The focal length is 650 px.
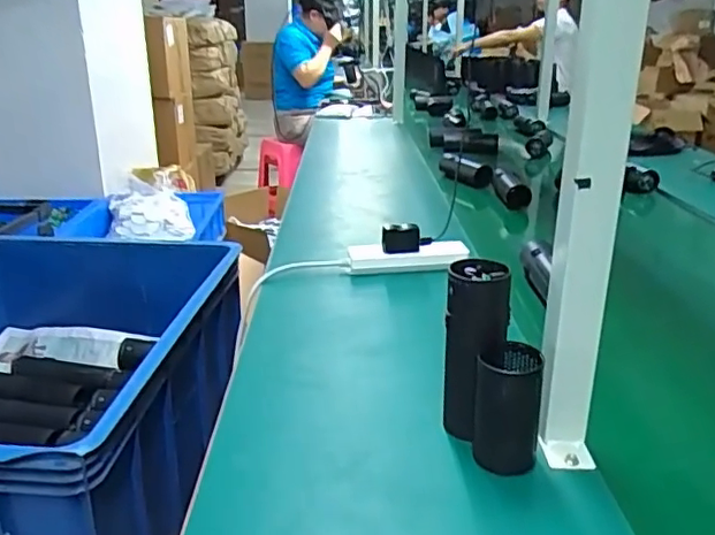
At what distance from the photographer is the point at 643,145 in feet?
6.044

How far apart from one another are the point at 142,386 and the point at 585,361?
459mm

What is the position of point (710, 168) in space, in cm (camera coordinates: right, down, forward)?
(86.2, -24.2, 159.0)

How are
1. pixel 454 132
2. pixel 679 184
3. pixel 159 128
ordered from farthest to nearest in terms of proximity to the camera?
pixel 159 128, pixel 454 132, pixel 679 184

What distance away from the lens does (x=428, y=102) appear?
266.4cm

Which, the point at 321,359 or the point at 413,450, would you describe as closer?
the point at 413,450

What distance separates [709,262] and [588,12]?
3.787 ft

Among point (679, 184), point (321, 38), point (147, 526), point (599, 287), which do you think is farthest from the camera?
point (321, 38)

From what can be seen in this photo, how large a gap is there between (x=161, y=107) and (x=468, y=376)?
2249 mm

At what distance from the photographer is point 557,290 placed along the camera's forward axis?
1.806 ft

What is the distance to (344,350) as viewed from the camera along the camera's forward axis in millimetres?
779

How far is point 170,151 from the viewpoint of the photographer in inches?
99.70

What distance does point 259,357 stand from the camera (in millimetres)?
760

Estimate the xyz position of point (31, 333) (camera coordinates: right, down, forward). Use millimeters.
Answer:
(-567, 114, 1129)

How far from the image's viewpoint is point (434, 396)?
26.00 inches

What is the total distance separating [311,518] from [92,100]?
1.872 m

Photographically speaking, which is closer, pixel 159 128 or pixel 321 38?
pixel 159 128

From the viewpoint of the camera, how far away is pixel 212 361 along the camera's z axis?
3.145ft

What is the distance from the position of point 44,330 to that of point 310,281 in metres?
0.508

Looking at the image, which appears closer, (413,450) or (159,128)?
(413,450)

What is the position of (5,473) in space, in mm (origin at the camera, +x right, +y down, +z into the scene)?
(-315, 184, 582)

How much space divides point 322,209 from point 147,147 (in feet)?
3.489

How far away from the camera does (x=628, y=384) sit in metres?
1.586
